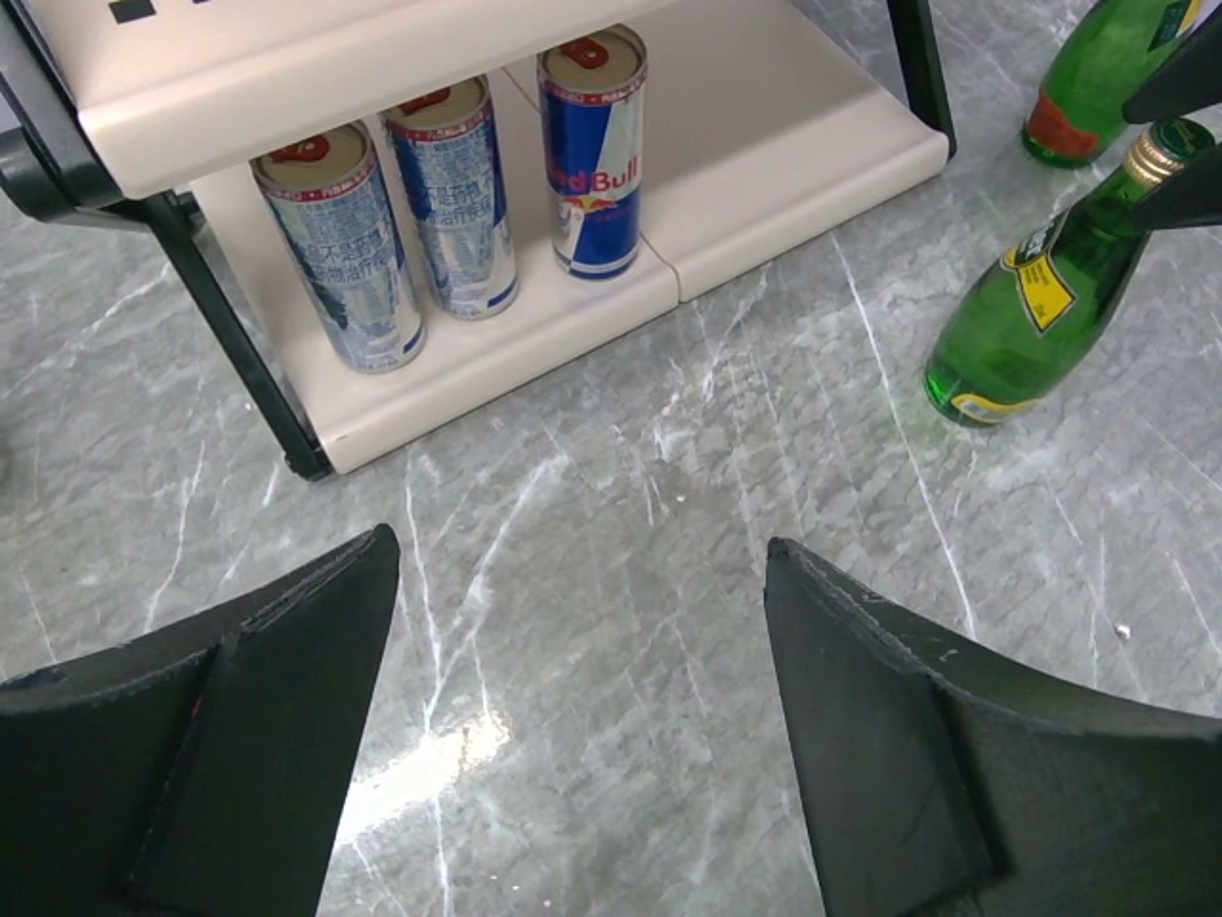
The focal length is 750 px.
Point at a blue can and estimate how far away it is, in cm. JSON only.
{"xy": [592, 77], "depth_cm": 34.1}
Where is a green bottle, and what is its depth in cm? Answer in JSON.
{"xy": [1117, 46], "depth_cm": 46.8}
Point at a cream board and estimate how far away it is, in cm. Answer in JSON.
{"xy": [774, 142], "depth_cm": 51.1}
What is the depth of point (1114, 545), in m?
0.414
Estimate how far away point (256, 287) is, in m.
0.446
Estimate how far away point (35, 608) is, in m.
0.383
